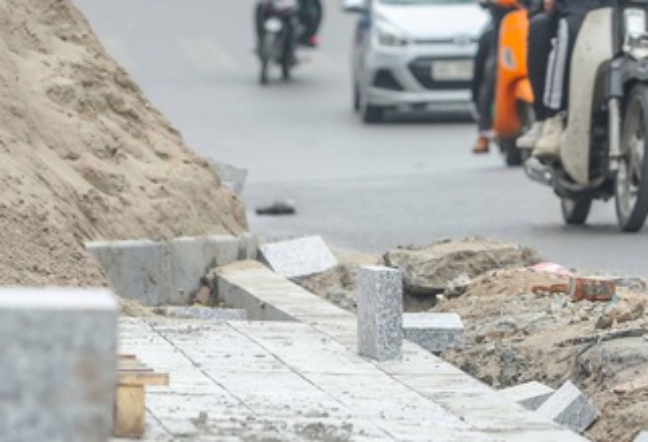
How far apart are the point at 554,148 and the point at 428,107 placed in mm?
11208

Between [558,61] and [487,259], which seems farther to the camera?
[558,61]

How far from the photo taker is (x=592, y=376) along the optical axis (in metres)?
10.3

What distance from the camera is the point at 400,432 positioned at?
27.0 ft

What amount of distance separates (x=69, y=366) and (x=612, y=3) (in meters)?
11.0

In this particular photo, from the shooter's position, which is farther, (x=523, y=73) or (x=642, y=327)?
(x=523, y=73)

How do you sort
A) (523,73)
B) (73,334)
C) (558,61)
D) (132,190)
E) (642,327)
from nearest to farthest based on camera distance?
(73,334), (642,327), (132,190), (558,61), (523,73)

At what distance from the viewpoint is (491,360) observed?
35.7 ft

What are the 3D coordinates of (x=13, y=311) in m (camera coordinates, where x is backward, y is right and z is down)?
(-4.84, -0.48, 0.14)

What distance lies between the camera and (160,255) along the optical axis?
40.9 ft

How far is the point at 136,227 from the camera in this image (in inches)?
497

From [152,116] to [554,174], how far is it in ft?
9.35

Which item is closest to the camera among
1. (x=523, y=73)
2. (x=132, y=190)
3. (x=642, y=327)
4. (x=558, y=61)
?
(x=642, y=327)

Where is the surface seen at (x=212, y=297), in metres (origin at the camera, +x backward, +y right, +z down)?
(-12.66, -0.45, 0.31)

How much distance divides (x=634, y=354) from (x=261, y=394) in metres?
1.89

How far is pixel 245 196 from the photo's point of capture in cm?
1934

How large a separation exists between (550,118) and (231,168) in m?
1.68

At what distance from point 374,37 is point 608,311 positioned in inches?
614

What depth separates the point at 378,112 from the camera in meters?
27.3

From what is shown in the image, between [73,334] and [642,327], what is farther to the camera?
[642,327]

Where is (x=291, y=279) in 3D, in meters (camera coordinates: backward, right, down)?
(-13.09, -0.13, 0.24)

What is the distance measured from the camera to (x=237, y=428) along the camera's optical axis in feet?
26.6

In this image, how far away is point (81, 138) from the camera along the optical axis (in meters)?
13.1
